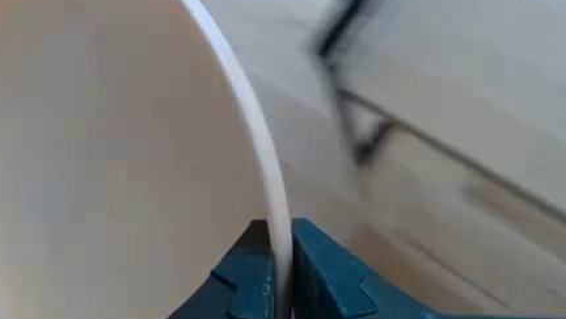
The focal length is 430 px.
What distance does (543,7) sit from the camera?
0.181m

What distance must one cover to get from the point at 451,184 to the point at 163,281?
241 millimetres

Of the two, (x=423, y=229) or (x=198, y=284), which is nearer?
(x=198, y=284)

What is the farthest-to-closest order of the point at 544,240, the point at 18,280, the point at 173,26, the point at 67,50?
the point at 544,240 → the point at 18,280 → the point at 67,50 → the point at 173,26

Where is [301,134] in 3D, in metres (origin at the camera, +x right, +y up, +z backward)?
(0.014, 0.020, -0.339)

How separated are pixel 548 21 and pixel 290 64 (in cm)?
20.2

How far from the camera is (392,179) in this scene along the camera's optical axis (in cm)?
32.1

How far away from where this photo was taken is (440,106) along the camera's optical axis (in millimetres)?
180

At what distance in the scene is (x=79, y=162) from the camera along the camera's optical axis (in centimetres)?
14.4

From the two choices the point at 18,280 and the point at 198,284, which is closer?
the point at 198,284

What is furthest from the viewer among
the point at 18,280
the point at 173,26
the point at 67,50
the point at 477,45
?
the point at 477,45

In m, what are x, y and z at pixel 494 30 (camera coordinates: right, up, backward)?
(0.085, 0.052, -0.182)

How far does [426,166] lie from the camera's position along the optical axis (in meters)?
0.319

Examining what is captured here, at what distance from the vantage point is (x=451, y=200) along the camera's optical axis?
0.311 m

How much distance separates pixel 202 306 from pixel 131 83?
8.6cm

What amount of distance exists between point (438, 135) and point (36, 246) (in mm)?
166

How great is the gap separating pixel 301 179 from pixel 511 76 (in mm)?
179

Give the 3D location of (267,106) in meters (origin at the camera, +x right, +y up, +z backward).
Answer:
(-0.013, 0.043, -0.349)

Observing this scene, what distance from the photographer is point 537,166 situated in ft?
0.553

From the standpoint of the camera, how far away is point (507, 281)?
295mm

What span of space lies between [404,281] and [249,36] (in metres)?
0.230

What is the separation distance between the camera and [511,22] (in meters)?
0.182

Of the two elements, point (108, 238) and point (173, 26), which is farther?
point (108, 238)
